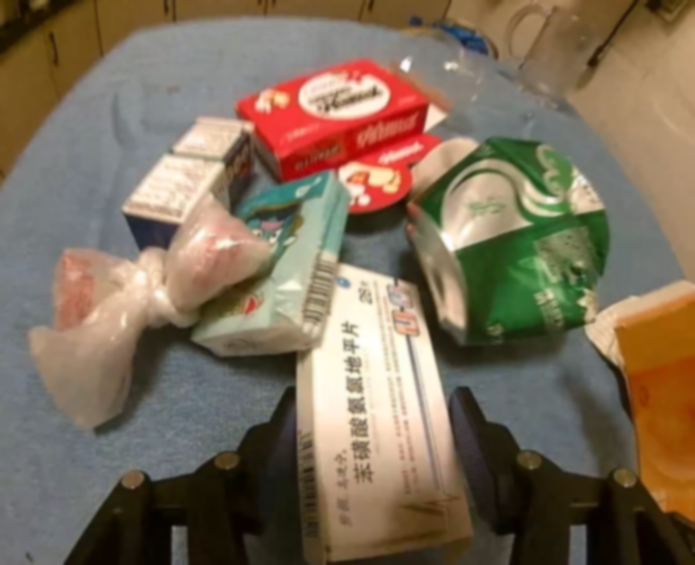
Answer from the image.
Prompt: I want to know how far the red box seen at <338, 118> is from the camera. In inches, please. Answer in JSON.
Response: {"value_in": 6.8}

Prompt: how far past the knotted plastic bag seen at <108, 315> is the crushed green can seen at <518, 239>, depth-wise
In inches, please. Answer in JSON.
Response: {"value_in": 1.0}

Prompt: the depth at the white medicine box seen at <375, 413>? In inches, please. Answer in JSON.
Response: {"value_in": 4.0}

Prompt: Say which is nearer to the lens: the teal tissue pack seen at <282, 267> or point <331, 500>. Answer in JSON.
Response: {"value": "point <331, 500>"}

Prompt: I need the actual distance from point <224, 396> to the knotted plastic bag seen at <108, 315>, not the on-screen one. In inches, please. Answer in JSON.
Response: {"value_in": 2.1}

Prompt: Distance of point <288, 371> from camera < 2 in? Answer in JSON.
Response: {"value": false}

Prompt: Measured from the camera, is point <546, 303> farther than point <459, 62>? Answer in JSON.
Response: {"value": false}

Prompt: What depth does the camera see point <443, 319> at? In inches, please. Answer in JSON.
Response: {"value_in": 4.8}

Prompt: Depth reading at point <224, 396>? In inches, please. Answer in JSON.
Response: {"value_in": 4.7}

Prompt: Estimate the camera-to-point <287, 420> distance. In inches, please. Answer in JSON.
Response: {"value_in": 3.7}

